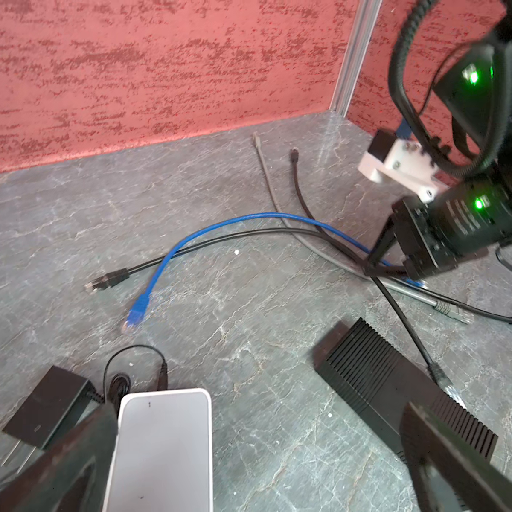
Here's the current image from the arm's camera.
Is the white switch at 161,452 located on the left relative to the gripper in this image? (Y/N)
Y
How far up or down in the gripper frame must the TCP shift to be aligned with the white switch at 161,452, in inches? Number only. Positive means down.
5.0
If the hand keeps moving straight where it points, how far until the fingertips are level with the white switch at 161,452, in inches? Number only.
2.6
